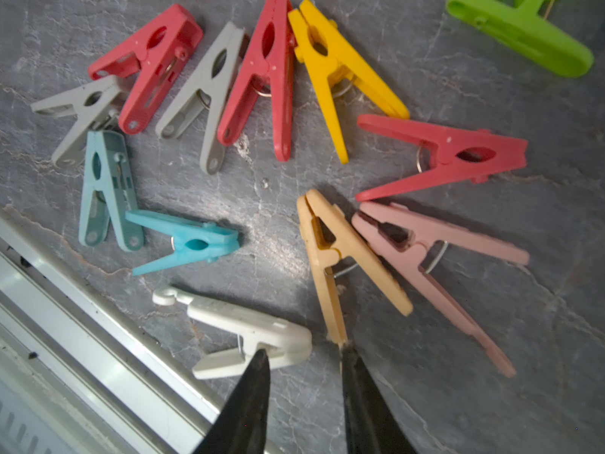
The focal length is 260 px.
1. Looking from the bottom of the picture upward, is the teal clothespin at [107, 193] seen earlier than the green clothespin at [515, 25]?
yes
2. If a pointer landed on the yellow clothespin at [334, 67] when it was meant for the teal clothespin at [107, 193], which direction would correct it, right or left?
left
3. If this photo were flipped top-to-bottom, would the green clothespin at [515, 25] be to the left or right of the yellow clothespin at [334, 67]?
right
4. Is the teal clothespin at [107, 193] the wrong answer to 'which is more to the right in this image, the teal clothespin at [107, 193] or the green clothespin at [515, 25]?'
yes
